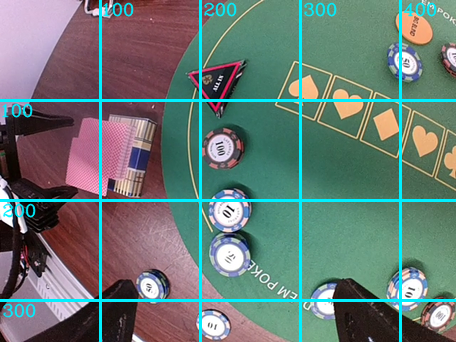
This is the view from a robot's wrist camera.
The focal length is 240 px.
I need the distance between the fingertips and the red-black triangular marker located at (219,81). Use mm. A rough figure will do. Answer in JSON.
{"value_mm": 210}
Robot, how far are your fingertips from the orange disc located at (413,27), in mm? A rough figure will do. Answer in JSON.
{"value_mm": 318}
